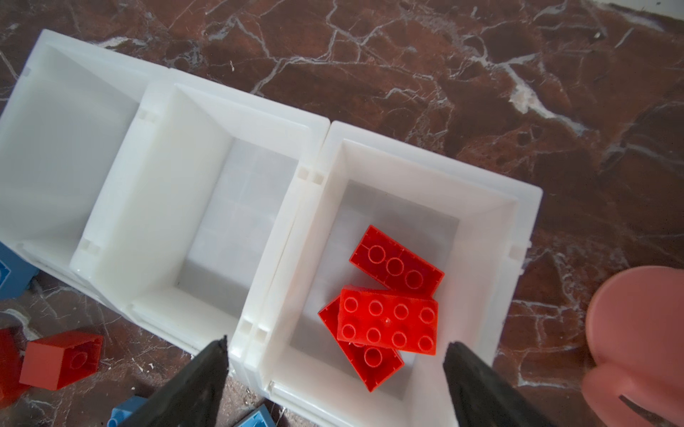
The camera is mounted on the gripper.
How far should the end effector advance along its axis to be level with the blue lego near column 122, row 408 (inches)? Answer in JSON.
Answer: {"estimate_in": 2.1}
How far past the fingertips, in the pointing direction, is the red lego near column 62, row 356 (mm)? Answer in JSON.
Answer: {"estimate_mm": 72}
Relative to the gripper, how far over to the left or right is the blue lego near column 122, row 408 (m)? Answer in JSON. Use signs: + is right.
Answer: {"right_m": -0.178}
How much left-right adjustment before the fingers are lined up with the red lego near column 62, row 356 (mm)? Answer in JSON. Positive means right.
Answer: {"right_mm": -227}
